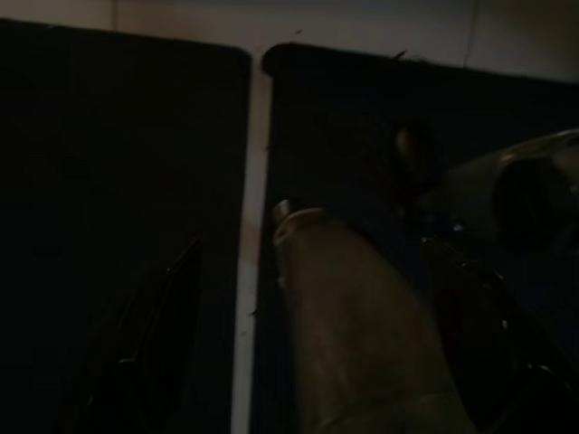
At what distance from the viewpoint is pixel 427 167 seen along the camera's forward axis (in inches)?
24.28

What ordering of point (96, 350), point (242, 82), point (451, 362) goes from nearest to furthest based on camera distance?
point (96, 350)
point (451, 362)
point (242, 82)

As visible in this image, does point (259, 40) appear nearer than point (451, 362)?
No

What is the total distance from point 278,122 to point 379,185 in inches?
7.96

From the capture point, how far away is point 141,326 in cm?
7.1

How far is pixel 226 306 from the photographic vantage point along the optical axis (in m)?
0.61

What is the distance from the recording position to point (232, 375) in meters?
0.62

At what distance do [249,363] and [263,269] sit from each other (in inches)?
6.52

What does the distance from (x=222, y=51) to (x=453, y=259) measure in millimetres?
582

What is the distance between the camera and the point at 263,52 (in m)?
0.59

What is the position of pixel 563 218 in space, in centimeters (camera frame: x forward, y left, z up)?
(26.7, -20.4, 0.0)

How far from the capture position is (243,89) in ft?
1.93

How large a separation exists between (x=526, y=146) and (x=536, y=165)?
0.02 meters

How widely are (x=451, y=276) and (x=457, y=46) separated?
68.0cm

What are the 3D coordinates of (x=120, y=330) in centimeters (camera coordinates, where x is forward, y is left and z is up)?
(7.0, 3.3, -2.2)

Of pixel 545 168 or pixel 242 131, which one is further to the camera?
pixel 242 131

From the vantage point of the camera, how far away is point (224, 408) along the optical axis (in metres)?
0.62

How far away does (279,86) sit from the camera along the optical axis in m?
0.60

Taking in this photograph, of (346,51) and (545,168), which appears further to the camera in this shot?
(346,51)

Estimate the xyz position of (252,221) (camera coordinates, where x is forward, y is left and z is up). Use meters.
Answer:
(0.606, 0.062, -0.006)

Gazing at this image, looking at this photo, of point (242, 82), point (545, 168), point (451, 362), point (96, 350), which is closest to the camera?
point (96, 350)

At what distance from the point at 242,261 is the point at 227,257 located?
2.5 cm

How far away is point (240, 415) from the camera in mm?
626
